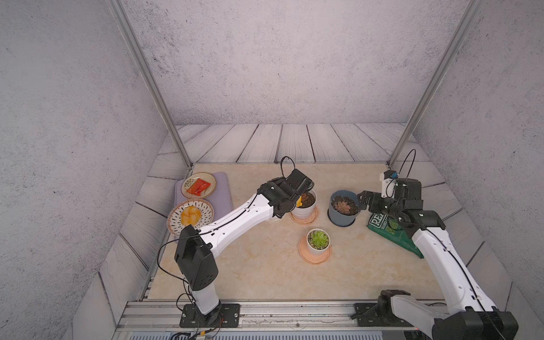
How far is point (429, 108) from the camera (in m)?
0.96
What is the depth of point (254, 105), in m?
1.01
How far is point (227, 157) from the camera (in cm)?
124.9
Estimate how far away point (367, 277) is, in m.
0.83
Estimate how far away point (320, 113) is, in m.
1.04
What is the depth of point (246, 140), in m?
1.15
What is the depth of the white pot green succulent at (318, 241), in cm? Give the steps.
Opposite edges: (306, 241), (330, 241)
Actual span ≈ 9.3 cm
Span in pixels = 330 − 306 = 24 px
Focal length ≈ 210 px
Depth = focal length × actual span / span in pixels = 210 × 9.3 / 24 = 81.4 cm
